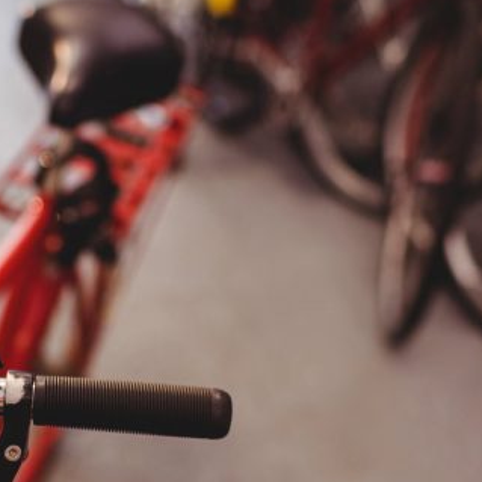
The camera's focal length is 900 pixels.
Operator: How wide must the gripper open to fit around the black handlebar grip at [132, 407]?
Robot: 2.8 centimeters
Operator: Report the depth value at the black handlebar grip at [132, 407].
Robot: 51.5 centimeters
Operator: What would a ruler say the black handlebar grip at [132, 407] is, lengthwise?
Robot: 11.3 centimeters
